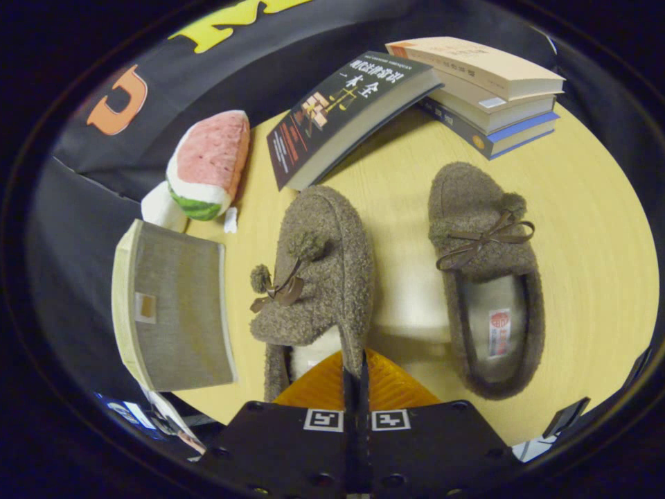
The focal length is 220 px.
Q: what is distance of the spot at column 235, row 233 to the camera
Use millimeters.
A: It's about 367 mm away.
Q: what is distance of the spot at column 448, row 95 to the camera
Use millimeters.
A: It's about 181 mm away.
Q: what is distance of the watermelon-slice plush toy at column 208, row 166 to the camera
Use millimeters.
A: It's about 312 mm away.
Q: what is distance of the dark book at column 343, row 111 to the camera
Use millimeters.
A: It's about 227 mm away.
